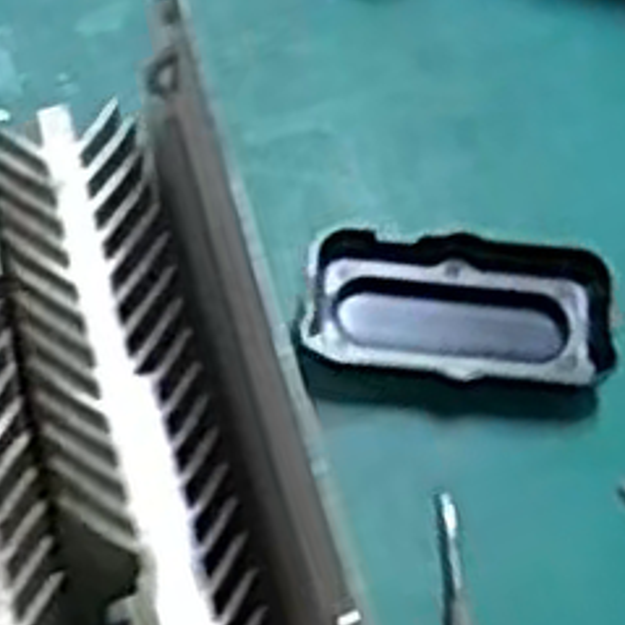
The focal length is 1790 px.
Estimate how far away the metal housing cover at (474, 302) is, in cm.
64.5
